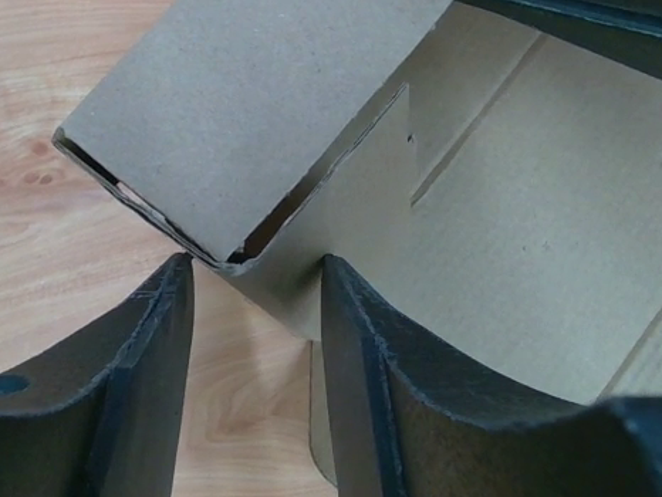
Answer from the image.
1. Lateral shift needed to align the end effector with the box located at column 259, row 91? Roughly is fine. Tell me briefly.
1 millimeter to the right, roughly.
